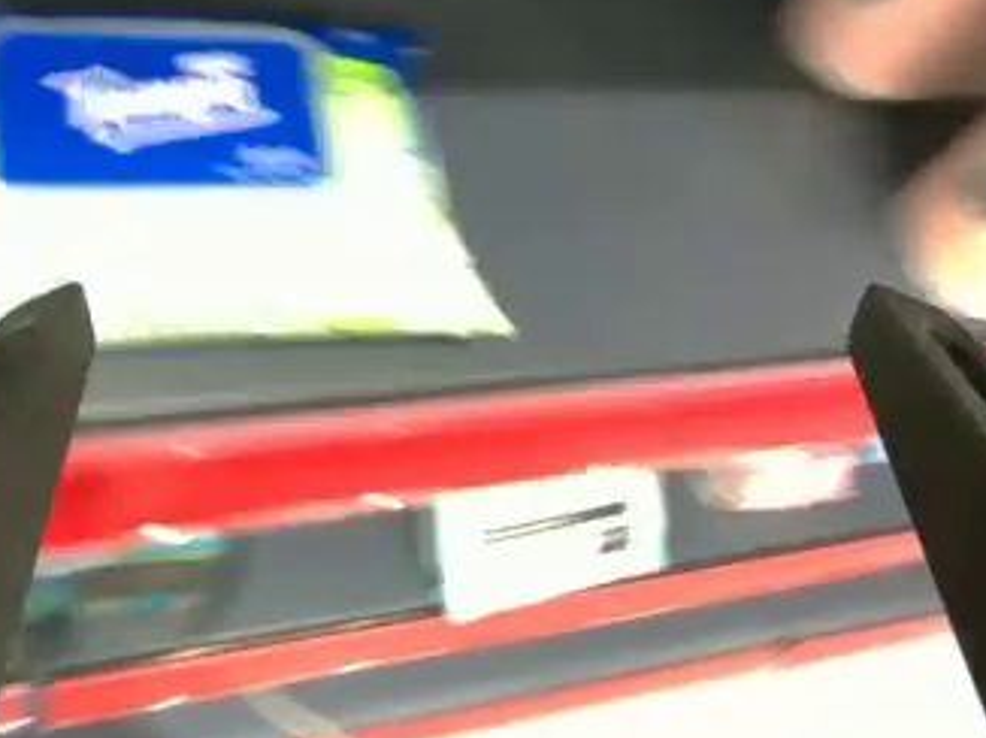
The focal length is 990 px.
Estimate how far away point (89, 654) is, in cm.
64.7
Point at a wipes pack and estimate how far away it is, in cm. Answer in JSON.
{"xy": [173, 161], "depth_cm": 28.0}
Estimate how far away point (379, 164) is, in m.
0.306
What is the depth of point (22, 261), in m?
0.266
